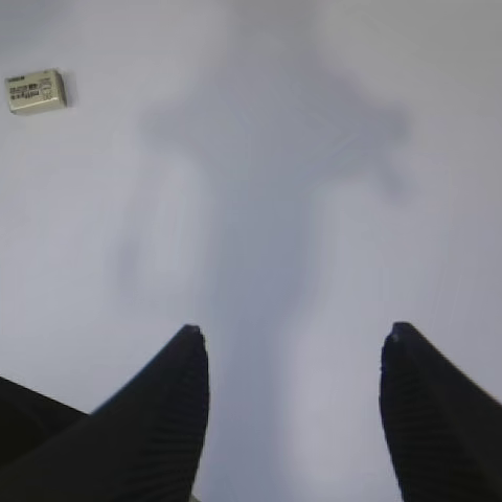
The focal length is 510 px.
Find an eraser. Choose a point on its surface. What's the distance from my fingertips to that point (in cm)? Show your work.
Where the fingertips would meet: at (290, 339), depth: about 12.1 cm
Eraser: at (37, 92), depth: about 32.7 cm
Forward = object depth - fingertip depth = 32.7 - 12.1 = 20.6 cm
Right of the fingertips: about -16.2 cm
Down from the fingertips: about -11.3 cm
Distance = sqrt(forward^2 + right^2 + down^2) = sqrt(20.6^2 + (-16.2)^2 + (-11.3)^2) = 28.5 cm
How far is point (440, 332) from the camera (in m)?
0.331
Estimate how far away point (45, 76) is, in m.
0.328
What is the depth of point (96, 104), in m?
0.338
